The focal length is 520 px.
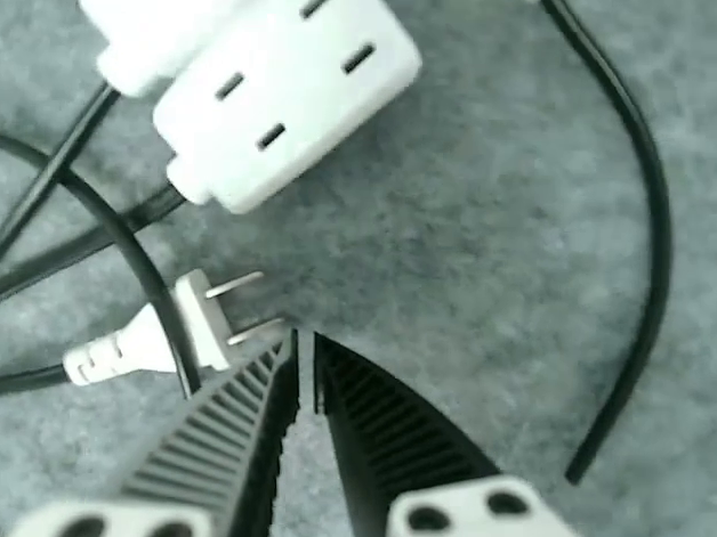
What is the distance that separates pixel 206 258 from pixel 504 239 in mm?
62

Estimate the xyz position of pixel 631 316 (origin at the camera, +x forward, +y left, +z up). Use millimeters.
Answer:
(110, -57, -10)

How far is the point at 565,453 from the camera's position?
122mm

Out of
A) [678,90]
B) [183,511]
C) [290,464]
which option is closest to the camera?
[183,511]

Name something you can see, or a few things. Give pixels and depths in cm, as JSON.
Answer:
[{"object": "outlet block", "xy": [280, 91], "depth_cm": 8.5}]

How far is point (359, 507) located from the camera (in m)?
0.085

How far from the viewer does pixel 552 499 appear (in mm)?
126

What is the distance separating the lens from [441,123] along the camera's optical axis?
9.9cm

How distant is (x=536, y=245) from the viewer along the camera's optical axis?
0.106m

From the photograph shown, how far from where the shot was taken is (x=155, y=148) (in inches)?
4.07

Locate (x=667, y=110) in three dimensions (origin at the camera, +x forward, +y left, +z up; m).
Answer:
(0.097, -0.057, 0.029)

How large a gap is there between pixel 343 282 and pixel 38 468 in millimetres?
91

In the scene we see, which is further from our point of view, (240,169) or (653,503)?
(653,503)

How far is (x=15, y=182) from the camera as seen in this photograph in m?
0.107

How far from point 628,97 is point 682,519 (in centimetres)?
10.2

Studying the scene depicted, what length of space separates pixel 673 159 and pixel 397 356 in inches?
2.61

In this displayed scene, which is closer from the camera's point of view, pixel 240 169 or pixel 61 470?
pixel 240 169

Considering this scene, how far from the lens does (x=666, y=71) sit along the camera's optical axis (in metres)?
0.096
